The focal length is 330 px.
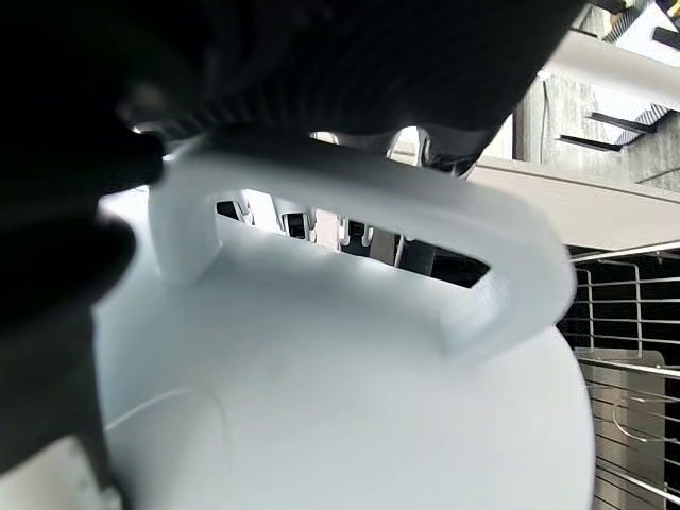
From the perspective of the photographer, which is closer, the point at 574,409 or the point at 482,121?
the point at 482,121

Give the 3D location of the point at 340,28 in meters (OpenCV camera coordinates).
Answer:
(0.002, -0.031, 0.043)

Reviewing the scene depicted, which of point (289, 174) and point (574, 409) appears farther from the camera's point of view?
point (574, 409)

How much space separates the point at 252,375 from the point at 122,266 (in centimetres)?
4.1

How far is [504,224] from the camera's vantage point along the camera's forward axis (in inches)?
2.49

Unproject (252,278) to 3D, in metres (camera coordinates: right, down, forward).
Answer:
(-0.021, 0.002, 0.100)

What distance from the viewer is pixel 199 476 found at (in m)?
0.079

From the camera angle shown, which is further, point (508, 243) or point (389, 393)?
point (389, 393)

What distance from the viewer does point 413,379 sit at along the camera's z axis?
0.306 feet

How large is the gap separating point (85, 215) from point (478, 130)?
0.071 meters

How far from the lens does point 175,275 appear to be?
0.094 meters

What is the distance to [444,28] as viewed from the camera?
4.4 centimetres

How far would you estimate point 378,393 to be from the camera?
0.090m

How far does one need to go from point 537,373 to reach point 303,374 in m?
0.075

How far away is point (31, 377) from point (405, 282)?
9.1cm

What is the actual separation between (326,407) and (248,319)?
0.032 m

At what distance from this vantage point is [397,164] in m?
0.064

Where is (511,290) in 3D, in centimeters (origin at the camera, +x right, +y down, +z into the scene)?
(4.2, 0.4, 7.6)

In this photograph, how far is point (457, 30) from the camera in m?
0.044

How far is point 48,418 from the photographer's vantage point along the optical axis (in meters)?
0.066
